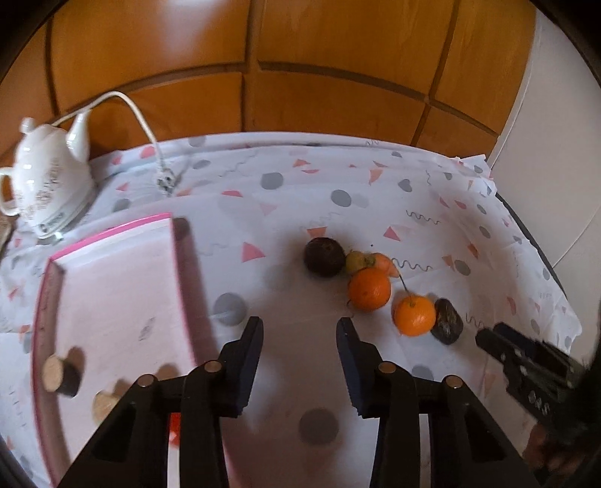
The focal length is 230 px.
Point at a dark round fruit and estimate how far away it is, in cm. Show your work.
Position in the image: (324, 258)
Endpoints: (303, 257), (345, 257)
Apparent span = 345 − 303 = 42 px
Actual span ≈ 4.2 cm
Depth = focal length × actual span / apparent span = 230 × 4.2 / 42 = 23.0 cm
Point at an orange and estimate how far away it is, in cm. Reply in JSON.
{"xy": [370, 288], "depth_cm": 19.5}
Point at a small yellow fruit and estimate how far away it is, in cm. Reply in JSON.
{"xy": [355, 258], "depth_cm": 22.4}
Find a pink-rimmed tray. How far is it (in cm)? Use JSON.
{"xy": [109, 311], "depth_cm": 16.5}
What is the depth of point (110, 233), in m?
0.192
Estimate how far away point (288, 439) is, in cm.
13.2
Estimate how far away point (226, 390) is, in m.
0.069
